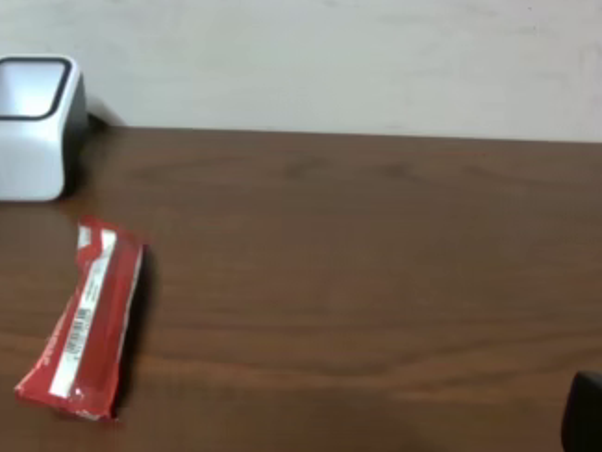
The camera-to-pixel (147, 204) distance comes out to 47.7 centimeters.
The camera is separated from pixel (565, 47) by 57.5 centimeters.
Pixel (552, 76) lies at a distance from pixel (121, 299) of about 46.3 centimeters.
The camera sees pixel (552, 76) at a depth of 59.0 centimeters.
